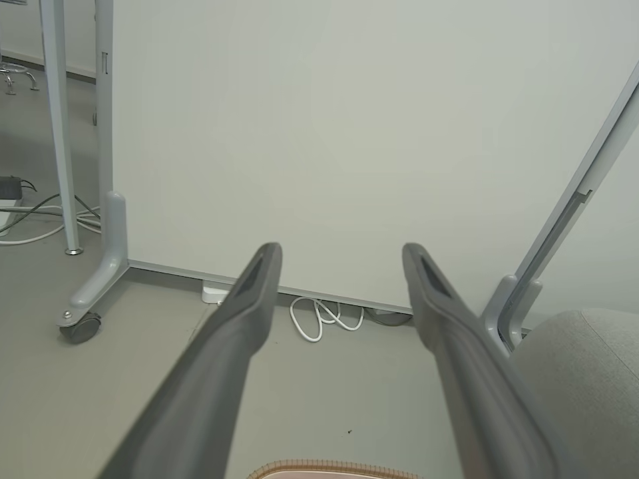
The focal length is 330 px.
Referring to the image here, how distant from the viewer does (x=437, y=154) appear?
65.6 centimetres

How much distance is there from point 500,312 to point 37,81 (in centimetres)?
302.4

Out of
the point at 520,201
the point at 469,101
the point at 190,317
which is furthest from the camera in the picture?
the point at 190,317

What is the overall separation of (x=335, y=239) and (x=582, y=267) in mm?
658

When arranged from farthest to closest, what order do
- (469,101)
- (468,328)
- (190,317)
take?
1. (190,317)
2. (469,101)
3. (468,328)

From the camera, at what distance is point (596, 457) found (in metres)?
0.404

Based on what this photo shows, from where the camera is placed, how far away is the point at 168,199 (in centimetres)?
72.5

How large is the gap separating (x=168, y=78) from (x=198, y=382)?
677 mm

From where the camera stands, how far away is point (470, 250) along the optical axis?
0.768m

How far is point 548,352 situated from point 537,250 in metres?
0.316

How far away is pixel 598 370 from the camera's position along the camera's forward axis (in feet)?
1.467

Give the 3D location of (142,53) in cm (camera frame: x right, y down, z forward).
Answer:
(-31.2, -32.9, 58.7)

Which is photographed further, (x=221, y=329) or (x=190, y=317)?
(x=190, y=317)

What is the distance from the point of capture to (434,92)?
59.7cm

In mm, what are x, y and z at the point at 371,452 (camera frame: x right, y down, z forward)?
(97, 393, 597)

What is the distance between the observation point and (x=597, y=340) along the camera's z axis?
18.75 inches

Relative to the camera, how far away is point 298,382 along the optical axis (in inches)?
27.41

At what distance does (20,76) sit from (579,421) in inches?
128.41

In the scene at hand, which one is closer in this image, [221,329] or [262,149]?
[221,329]

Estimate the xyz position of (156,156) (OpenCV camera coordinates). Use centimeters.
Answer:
(-32.4, -16.8, 67.9)

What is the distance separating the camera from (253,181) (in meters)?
0.698

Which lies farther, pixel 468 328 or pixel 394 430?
pixel 394 430

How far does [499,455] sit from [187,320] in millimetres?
817
